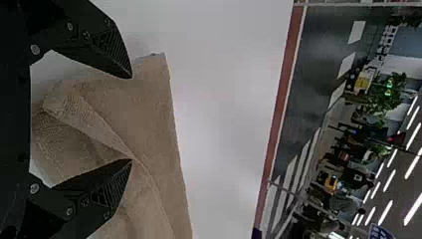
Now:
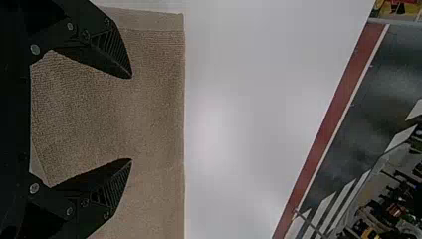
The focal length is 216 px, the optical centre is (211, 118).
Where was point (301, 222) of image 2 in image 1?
[274, 189]
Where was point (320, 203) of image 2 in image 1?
[287, 168]
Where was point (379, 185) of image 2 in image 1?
[329, 138]
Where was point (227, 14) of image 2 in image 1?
[191, 48]
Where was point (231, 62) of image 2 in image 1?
[200, 82]
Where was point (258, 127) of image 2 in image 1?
[229, 125]
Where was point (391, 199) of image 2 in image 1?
[339, 148]
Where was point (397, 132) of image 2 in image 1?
[333, 90]
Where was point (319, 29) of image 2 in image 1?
[259, 37]
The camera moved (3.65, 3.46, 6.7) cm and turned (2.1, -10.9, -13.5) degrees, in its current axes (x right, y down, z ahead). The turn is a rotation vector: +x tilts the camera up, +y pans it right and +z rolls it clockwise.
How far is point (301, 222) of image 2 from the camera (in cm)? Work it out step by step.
Same point in image 1: (274, 189)
Lens distortion: small
Corrected for the turn = (274, 189) rotated by (-2.1, 10.9, 13.5) degrees = (301, 222)
Disparity in x = 301 − 301 = 0 px, too small to triangulate
Depth by eye ≈ 389.7 cm
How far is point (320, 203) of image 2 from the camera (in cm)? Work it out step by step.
Same point in image 1: (287, 168)
Lens distortion: small
Corrected for the turn = (287, 168) rotated by (-2.1, 10.9, 13.5) degrees = (321, 204)
Disparity in x = 321 − 320 = 1 px, too small to triangulate
Depth by eye ≈ 406.6 cm
